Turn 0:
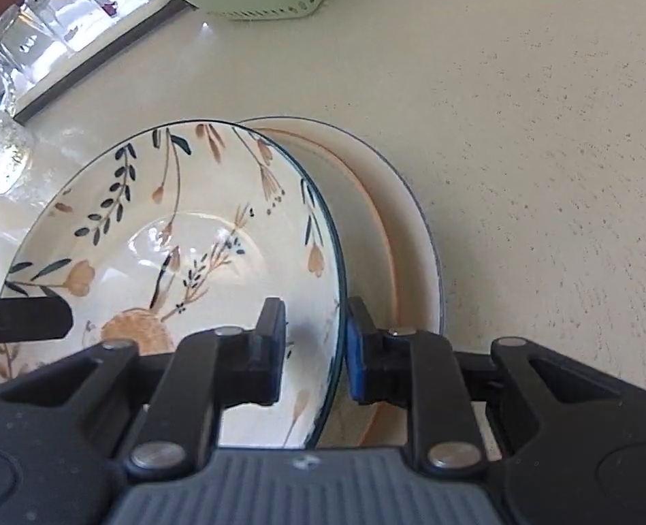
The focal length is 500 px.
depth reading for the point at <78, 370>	79mm
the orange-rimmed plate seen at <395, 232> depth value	166mm
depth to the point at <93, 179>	207mm
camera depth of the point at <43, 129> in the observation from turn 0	426mm
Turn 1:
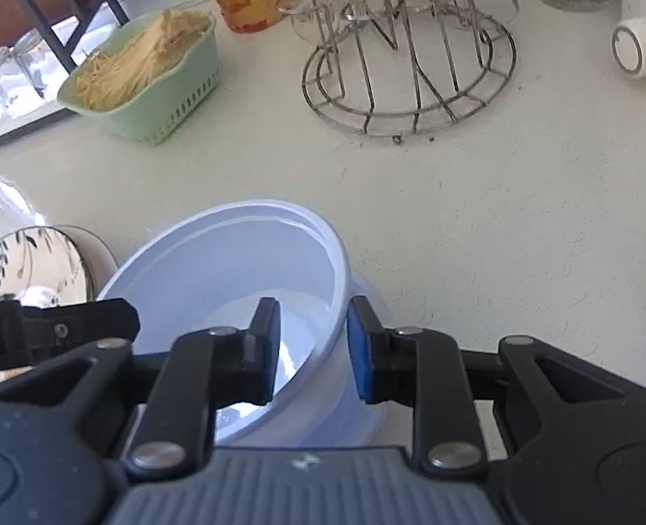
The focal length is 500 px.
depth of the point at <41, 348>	134mm
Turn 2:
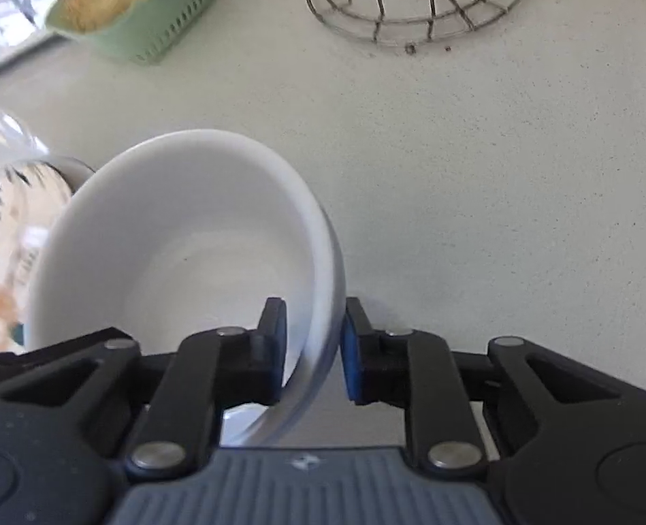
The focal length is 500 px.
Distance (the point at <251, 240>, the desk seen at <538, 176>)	146mm
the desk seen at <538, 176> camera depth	231mm
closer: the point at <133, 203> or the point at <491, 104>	the point at <133, 203>
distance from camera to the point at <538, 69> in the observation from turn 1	326mm
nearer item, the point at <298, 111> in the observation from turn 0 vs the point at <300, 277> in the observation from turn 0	the point at <300, 277> in the observation from turn 0
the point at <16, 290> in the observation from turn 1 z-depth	320mm
